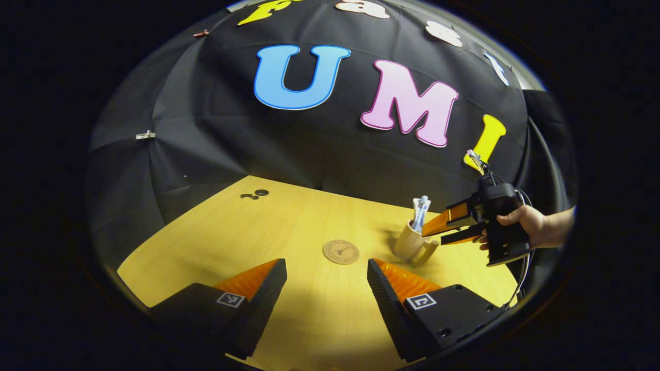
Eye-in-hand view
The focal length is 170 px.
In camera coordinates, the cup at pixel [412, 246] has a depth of 32.7 cm.
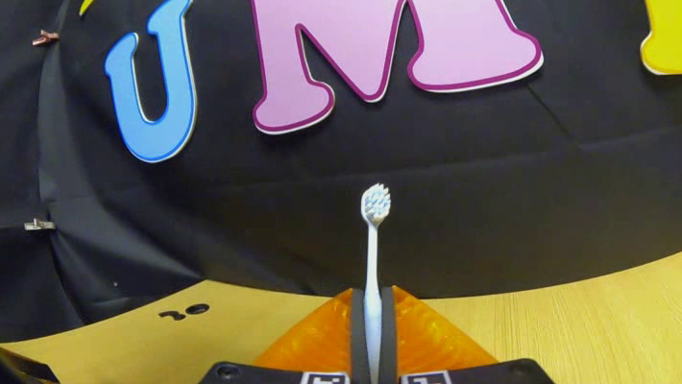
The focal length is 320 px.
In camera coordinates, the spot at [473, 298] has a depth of 40.3 cm.
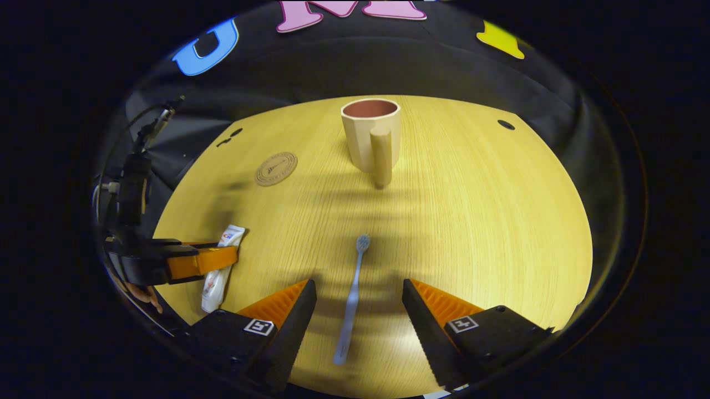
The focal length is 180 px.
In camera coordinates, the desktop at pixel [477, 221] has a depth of 18.7 cm.
